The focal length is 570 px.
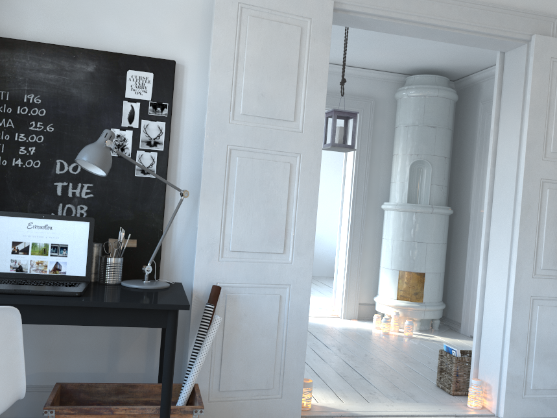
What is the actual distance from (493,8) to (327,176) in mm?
7182

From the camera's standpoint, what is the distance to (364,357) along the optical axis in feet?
15.7

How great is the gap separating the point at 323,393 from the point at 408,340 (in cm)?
208

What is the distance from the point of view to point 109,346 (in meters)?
3.03

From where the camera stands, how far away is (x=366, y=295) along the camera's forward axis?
6.56 metres

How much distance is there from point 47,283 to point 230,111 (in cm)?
122

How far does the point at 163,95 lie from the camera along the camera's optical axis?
3016 millimetres

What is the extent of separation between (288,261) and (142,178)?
2.91 ft

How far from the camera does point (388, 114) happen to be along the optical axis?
21.6ft

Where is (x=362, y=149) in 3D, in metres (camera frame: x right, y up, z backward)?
(0.95, 0.67, -6.47)

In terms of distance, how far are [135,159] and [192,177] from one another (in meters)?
0.31

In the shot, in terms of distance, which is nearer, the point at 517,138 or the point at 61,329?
the point at 61,329

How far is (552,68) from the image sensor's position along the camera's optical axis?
3492 millimetres

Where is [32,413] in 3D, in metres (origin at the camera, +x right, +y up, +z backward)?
(-1.25, -1.04, -2.94)

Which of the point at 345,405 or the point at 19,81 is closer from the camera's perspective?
the point at 19,81

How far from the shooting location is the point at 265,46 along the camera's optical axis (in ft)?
10.0

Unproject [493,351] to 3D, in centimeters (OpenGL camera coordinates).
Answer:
(136, -91, -362)

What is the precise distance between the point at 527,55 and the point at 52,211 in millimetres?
2913

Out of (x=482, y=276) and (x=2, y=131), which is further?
(x=482, y=276)

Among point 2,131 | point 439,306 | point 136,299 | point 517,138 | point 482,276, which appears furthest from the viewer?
point 439,306

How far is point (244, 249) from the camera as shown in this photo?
3038 mm

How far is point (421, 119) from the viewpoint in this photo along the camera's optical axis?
6098 millimetres

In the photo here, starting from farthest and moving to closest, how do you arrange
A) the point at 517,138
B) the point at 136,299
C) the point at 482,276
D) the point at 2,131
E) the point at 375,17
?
the point at 482,276, the point at 517,138, the point at 375,17, the point at 2,131, the point at 136,299
